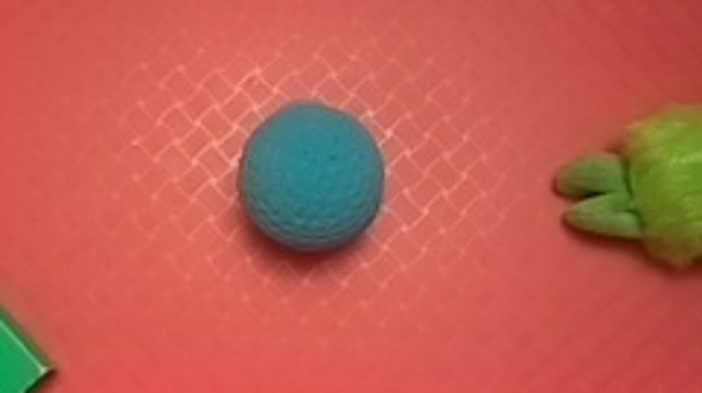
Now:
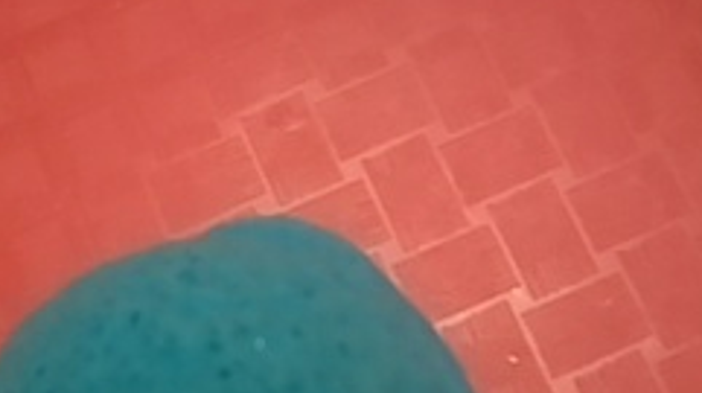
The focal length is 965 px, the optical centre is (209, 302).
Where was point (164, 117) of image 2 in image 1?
[216, 91]
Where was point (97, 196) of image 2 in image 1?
[205, 120]
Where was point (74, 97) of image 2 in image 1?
[187, 93]
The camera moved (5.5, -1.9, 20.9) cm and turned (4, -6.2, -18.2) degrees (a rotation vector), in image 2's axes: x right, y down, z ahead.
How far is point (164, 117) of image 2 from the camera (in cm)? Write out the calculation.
Match in image 1: (216, 91)
Lens distortion: small
Corrected for the turn = (216, 91) rotated by (-4, 6.2, 18.2) degrees = (374, 187)
Shift in x = 374 − 164 = 210 px
Pixels from centre = 374 − 209 = 165 px
Depth = (focal length × move right − pixels from centre × move ahead) ÷ shift = (965 × 5.5 − 165 × 20.9) ÷ 210 = (5307.5 − 3448.5) ÷ 210 = 1859 ÷ 210 = 8.9 cm
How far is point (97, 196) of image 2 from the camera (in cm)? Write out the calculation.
Match in image 1: (205, 120)
Lens distortion: small
Corrected for the turn = (205, 120) rotated by (-4, 6.2, 18.2) degrees = (354, 211)
Shift in x = 354 − 97 = 257 px
Pixels from centre = 354 − 209 = 145 px
Depth = (focal length × move right − pixels from centre × move ahead) ÷ shift = (965 × 5.5 − 145 × 20.9) ÷ 257 = (5307.5 − 3030.5) ÷ 257 = 2277 ÷ 257 = 8.9 cm
